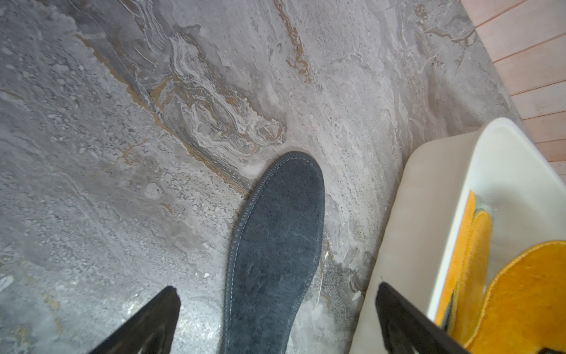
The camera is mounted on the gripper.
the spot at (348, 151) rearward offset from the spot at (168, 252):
6 cm
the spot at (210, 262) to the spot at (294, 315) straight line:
9 cm
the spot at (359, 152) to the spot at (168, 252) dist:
19 cm
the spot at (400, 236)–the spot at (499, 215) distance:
21 cm
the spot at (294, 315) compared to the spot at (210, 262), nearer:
The spot at (210, 262)
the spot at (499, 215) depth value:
28 cm
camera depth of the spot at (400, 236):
19 cm
